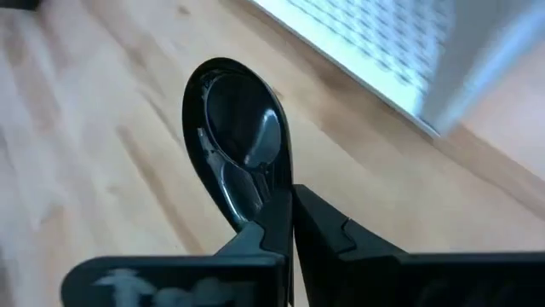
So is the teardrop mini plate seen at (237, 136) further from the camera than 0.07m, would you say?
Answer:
Yep.
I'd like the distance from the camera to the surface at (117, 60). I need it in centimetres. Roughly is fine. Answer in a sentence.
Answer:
The z-distance from the camera to the surface at (117, 60) is 29cm.
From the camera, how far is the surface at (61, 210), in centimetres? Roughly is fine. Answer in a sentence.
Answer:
The estimated depth of the surface at (61, 210) from the camera is 27cm.
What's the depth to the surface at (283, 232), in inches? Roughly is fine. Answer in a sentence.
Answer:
From the viewpoint of this photo, the surface at (283, 232) is 3in away.
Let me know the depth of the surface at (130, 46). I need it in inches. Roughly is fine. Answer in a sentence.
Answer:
The surface at (130, 46) is at a depth of 11in.
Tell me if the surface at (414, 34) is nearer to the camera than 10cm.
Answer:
Nope.
